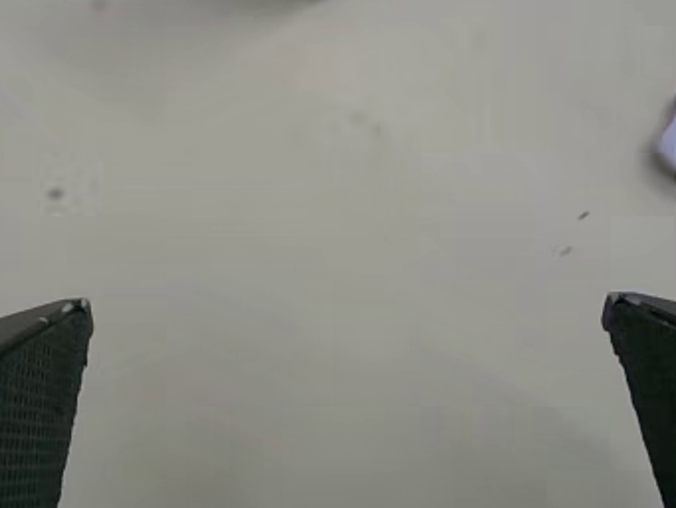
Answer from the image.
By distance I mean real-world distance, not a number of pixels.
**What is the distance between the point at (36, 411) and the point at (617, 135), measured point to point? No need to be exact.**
approx. 7 in

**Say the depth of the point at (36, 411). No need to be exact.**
approx. 3 in

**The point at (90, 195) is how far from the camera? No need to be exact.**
approx. 8 in

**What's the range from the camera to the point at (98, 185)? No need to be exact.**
approx. 8 in

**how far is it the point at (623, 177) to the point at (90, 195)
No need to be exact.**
approx. 6 in

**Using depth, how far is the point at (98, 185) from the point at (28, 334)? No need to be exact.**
approx. 5 in

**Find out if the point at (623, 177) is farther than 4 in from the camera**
yes

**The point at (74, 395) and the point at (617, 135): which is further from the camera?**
the point at (617, 135)

